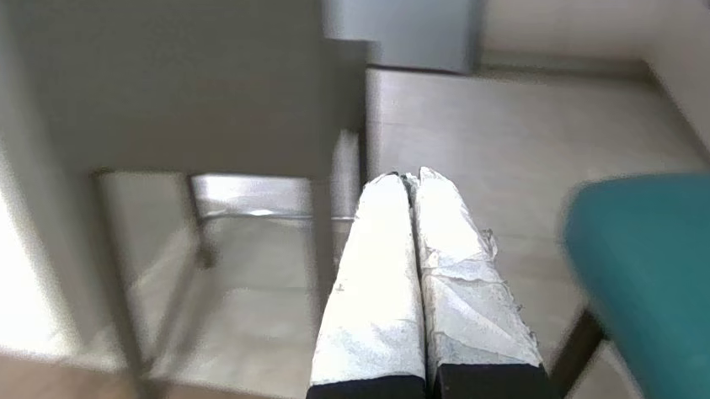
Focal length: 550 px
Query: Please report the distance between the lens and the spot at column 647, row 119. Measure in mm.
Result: 2047
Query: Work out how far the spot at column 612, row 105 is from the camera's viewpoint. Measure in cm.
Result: 216.0
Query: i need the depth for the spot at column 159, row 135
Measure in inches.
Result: 26.1
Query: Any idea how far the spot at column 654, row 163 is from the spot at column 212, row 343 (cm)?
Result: 149.4
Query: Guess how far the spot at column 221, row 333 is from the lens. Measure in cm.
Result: 118.4
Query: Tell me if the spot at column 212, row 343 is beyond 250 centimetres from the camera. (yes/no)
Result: No.
